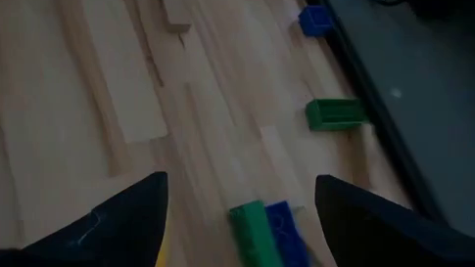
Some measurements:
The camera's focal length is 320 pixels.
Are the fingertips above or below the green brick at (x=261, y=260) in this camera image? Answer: above
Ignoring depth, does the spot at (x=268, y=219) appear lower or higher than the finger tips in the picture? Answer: lower
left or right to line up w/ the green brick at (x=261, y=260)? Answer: right
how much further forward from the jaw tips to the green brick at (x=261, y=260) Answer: 114 millimeters
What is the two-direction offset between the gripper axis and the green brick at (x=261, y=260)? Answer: 28 millimeters right, 137 millimeters down
